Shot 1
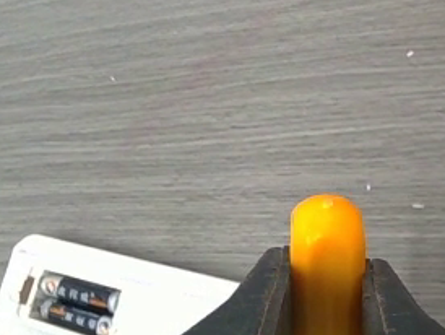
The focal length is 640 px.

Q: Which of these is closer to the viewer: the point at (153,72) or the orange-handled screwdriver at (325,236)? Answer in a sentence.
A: Of the point at (153,72) and the orange-handled screwdriver at (325,236), the one in front from the camera's view is the orange-handled screwdriver at (325,236).
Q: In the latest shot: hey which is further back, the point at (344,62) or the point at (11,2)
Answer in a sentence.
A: Measured from the camera, the farther of the point at (344,62) and the point at (11,2) is the point at (11,2).
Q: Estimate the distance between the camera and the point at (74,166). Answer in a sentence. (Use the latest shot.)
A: The depth of the point at (74,166) is 0.332 m.
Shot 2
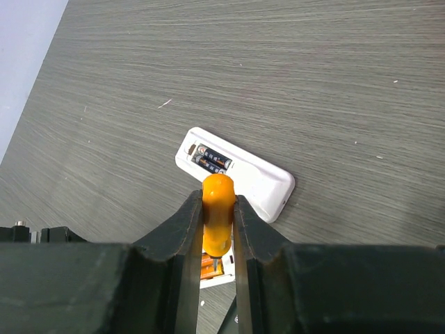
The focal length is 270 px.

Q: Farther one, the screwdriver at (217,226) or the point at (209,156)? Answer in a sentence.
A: Looking at the screwdriver at (217,226) and the point at (209,156), the one further back is the point at (209,156).
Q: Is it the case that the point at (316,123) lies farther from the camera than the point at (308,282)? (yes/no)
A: yes
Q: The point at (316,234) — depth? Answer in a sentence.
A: Judging by eye, the point at (316,234) is 0.224 m from the camera.
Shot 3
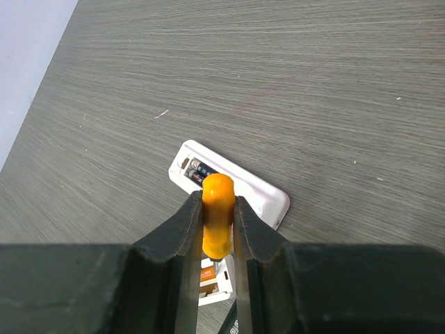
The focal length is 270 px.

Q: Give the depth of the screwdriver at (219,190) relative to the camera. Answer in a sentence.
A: The picture puts the screwdriver at (219,190) at a depth of 0.123 m.
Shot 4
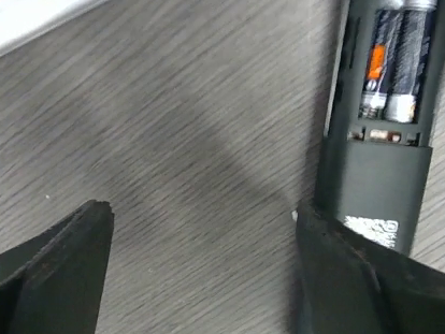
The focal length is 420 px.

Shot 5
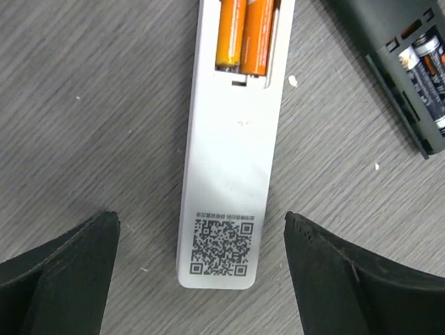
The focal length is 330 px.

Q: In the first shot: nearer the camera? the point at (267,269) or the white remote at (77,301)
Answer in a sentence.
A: Between the white remote at (77,301) and the point at (267,269), the nearer to the camera turns out to be the point at (267,269).
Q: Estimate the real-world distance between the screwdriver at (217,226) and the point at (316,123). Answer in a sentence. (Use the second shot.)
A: The Euclidean distance from the screwdriver at (217,226) to the point at (316,123) measures 0.158 m.
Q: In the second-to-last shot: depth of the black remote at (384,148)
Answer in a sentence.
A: The camera sees the black remote at (384,148) at a depth of 0.145 m.
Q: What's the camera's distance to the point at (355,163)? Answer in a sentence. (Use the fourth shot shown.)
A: Looking through the camera, the point at (355,163) is about 0.148 m away.
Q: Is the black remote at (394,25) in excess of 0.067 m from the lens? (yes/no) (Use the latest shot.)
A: yes
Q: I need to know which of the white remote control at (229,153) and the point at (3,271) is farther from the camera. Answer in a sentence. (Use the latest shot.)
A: Of the pair the white remote control at (229,153) and the point at (3,271), the one farther out is the white remote control at (229,153).
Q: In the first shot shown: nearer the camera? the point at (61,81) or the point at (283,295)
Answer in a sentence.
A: Comparing the point at (61,81) with the point at (283,295), the nearer to the camera is the point at (283,295).
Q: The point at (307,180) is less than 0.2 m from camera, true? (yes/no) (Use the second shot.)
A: no
